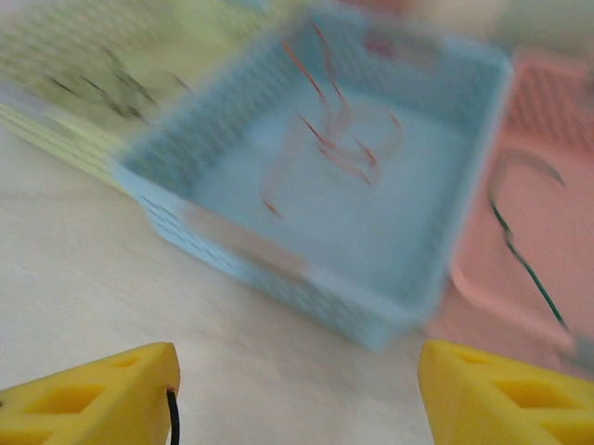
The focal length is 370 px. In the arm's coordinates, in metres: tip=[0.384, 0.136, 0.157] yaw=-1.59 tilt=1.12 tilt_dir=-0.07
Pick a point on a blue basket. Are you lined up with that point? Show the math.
Blue basket: pixel (355, 257)
Going straight down, the gripper lands at: (272, 440)
Gap right in the image: about 0.062 m
Gap up in the image: about 0.125 m
Image right, in the arm's axes = (cos(yaw), sin(yaw)) = (cos(-1.59), sin(-1.59)) = (-0.019, -1.000)
Image up, in the arm's axes = (-sin(yaw), cos(yaw)) = (1.000, -0.019)
Move = gap right * image right + gap up * image up = 0.062 * (-0.019, -1.000) + 0.125 * (1.000, -0.019) = (0.124, -0.064) m
Target = tip + move = (0.384, 0.136) + (0.124, -0.064) = (0.508, 0.072) m
Distance to move = sqrt(0.124^2 + (-0.064)^2) = 0.140 m
Lined up (within 0.02 m)? 0.140 >= 0.02, so no
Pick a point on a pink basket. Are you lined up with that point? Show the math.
Pink basket: pixel (496, 311)
Going straight down, the gripper lands at: (272, 440)
Gap right in the image: about 0.108 m
Gap up in the image: about 0.047 m
Image right, in the arm's axes = (cos(yaw), sin(yaw)) = (cos(-1.59), sin(-1.59)) = (-0.019, -1.000)
Image up, in the arm's axes = (-sin(yaw), cos(yaw)) = (1.000, -0.019)
Move = gap right * image right + gap up * image up = 0.108 * (-0.019, -1.000) + 0.047 * (1.000, -0.019) = (0.045, -0.109) m
Target = tip + move = (0.384, 0.136) + (0.045, -0.109) = (0.429, 0.027) m
Distance to move = sqrt(0.045^2 + (-0.109)^2) = 0.118 m
Lined up (within 0.02 m)? 0.118 >= 0.02, so no
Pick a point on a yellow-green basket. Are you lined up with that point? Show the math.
Yellow-green basket: pixel (54, 39)
Going straight down, the gripper lands at: (272, 440)
Gap right in the image: about -0.231 m
Gap up in the image: about 0.342 m
Image right, in the arm's axes = (cos(yaw), sin(yaw)) = (cos(-1.59), sin(-1.59)) = (-0.019, -1.000)
Image up, in the arm's axes = (-sin(yaw), cos(yaw)) = (1.000, -0.019)
Move = gap right * image right + gap up * image up = -0.231 * (-0.019, -1.000) + 0.342 * (1.000, -0.019) = (0.346, 0.225) m
Target = tip + move = (0.384, 0.136) + (0.346, 0.225) = (0.730, 0.361) m
Distance to move = sqrt(0.346^2 + 0.225^2) = 0.413 m
Lined up (within 0.02 m)? 0.413 >= 0.02, so no
